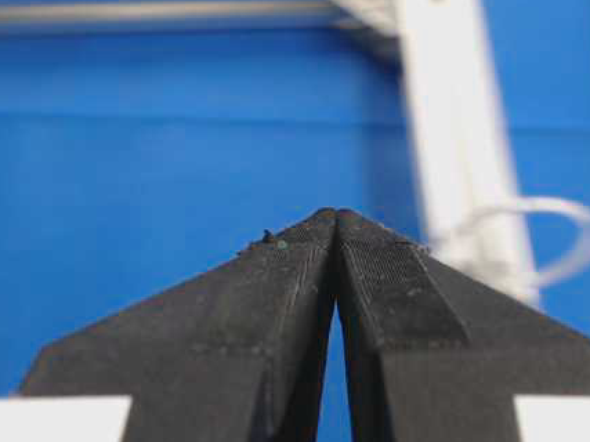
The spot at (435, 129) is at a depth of 35.0 cm.
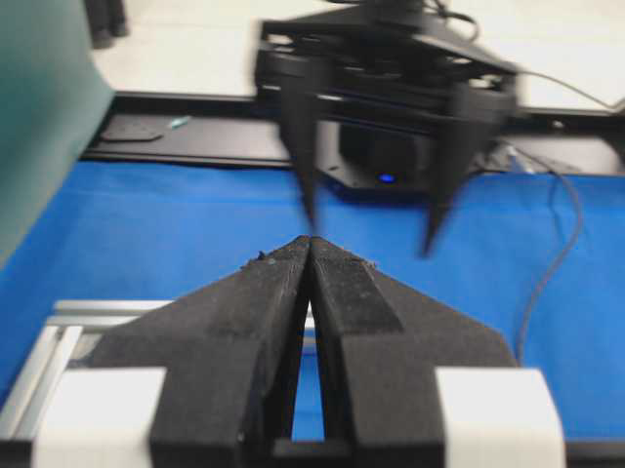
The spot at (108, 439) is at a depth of 6.2 cm.
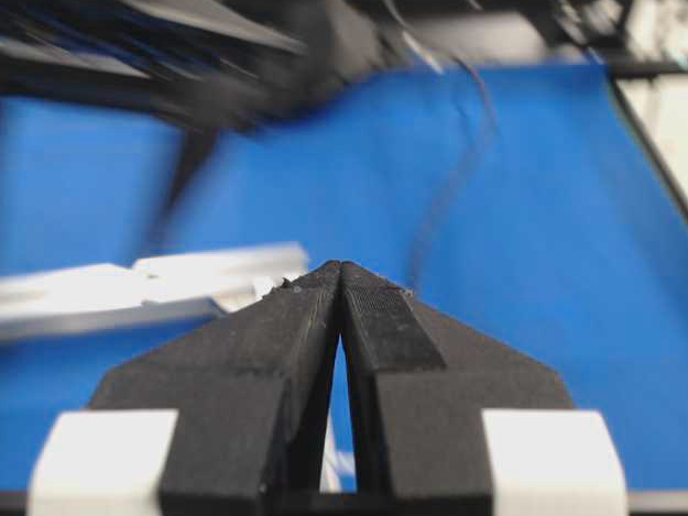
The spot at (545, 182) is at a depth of 54.5 cm.
